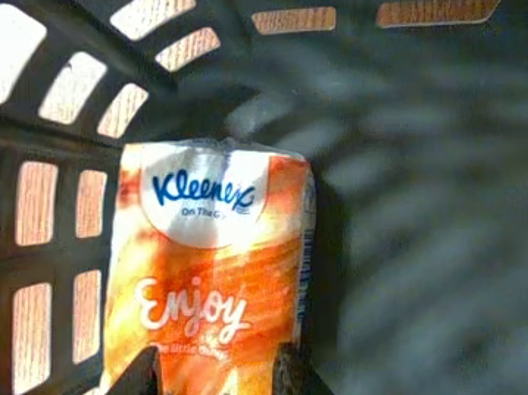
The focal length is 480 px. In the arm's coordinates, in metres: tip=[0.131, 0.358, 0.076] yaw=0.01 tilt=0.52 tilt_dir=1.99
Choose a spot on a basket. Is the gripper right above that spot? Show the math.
Basket: pixel (514, 234)
Going straight down, the gripper lands at: (238, 341)
Gap right in the picture ≈ 0.072 m
Gap up in the picture ≈ 0.026 m
Picture right, in the arm's axes = (cos(yaw), sin(yaw)) = (cos(0.01), sin(0.01)) = (1.000, 0.010)
Picture up, in the arm's axes = (-sin(yaw), cos(yaw)) = (-0.010, 1.000)
Move = gap right · picture right + gap up · picture up = 0.072 · (1.000, 0.010) + 0.026 · (-0.010, 1.000) = (0.072, 0.027) m
New position = tip + move = (0.131, 0.358) + (0.072, 0.027) = (0.203, 0.385) m
Distance to move = √(0.072² + 0.027²) = 0.077 m
Lined up (within 0.02 m)? 0.077 ≥ 0.02, so no
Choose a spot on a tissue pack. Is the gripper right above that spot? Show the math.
Tissue pack: pixel (212, 262)
Going straight down, the gripper lands at: (238, 341)
Gap right in the picture ≈ -0.008 m
Gap up in the picture ≈ 0.019 m
Picture right, in the arm's axes = (cos(yaw), sin(yaw)) = (cos(0.01), sin(0.01)) = (1.000, 0.010)
Picture up, in the arm's axes = (-sin(yaw), cos(yaw)) = (-0.010, 1.000)
Move = gap right · picture right + gap up · picture up = -0.008 · (1.000, 0.010) + 0.019 · (-0.010, 1.000) = (-0.008, 0.019) m
New position = tip + move = (0.131, 0.358) + (-0.008, 0.019) = (0.123, 0.377) m
Distance to move = √((-0.008)² + 0.019²) = 0.021 m
Lined up (within 0.02 m)? 0.021 ≥ 0.02, so no
